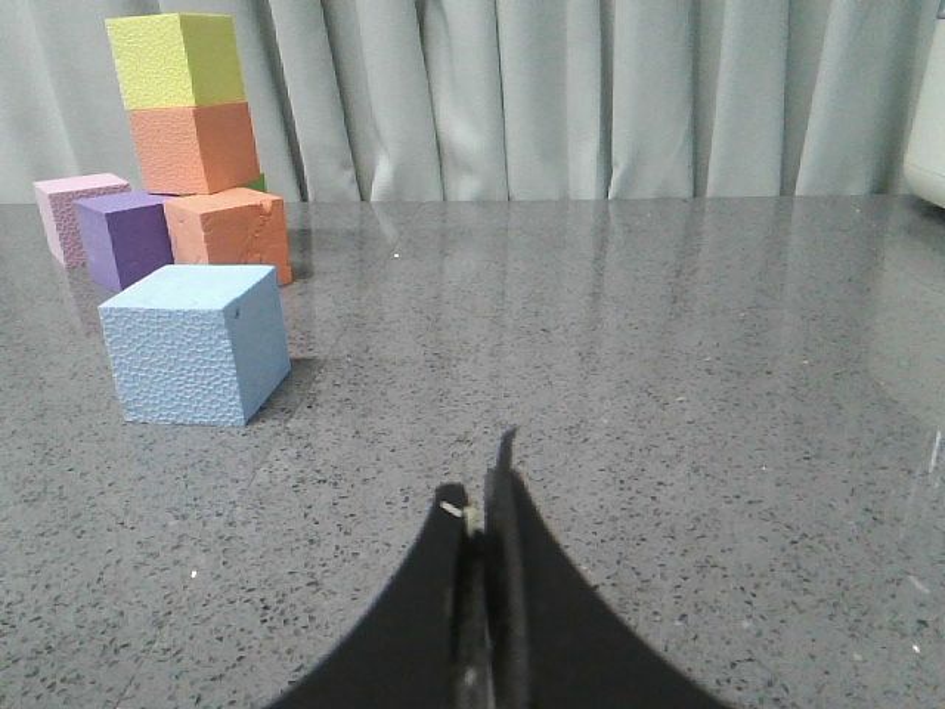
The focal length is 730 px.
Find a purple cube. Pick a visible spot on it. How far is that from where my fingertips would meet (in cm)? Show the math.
Where the fingertips would meet: pixel (486, 537), depth ~ 11.7 cm
Purple cube: pixel (123, 228), depth ~ 50.3 cm
Ahead = object depth - fingertip depth = 50.3 - 11.7 = 38.6 cm
Right of the fingertips ~ -24.0 cm
Down from the fingertips ~ -10.7 cm
Straight-line distance = sqrt(ahead**2 + right**2 + down**2) = sqrt(38.6**2 + (-24.0)**2 + (-10.7)**2) = 46.7 cm
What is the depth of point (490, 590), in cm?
9.6
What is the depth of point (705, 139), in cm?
73.7
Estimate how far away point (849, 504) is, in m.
0.275
